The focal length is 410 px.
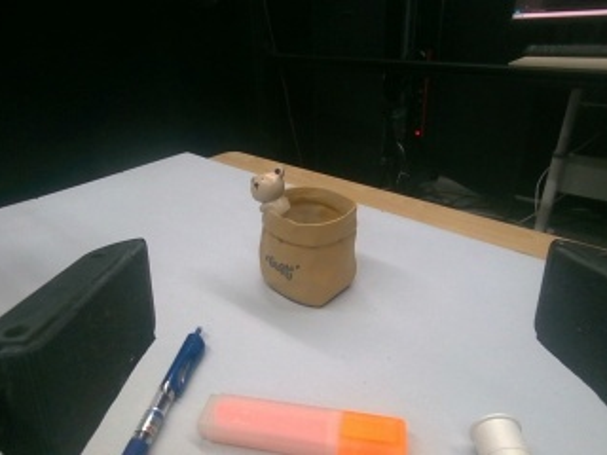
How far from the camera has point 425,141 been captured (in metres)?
2.10

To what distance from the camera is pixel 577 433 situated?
23.3cm

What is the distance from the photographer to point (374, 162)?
71.15 inches

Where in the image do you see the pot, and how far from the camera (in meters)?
[308,245], 0.309 meters

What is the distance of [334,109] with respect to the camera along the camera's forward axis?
1.74 m

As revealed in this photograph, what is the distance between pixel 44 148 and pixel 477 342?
948 mm

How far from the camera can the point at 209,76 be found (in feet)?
4.25

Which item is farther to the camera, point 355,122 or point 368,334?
point 355,122

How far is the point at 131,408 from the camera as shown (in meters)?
0.25

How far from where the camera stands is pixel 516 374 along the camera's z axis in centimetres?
27.3

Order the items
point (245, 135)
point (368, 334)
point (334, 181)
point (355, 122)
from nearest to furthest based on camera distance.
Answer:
point (368, 334)
point (334, 181)
point (245, 135)
point (355, 122)

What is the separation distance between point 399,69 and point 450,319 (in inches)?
40.67

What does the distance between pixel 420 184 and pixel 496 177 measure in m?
0.41

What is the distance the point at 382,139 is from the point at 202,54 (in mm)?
867

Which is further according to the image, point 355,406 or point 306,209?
point 306,209

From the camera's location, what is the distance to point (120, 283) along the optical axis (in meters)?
0.07

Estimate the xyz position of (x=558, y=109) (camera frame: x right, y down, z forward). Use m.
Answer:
(0.952, -0.444, 1.539)

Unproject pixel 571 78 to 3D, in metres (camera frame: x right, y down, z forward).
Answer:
(0.626, -0.348, 0.962)
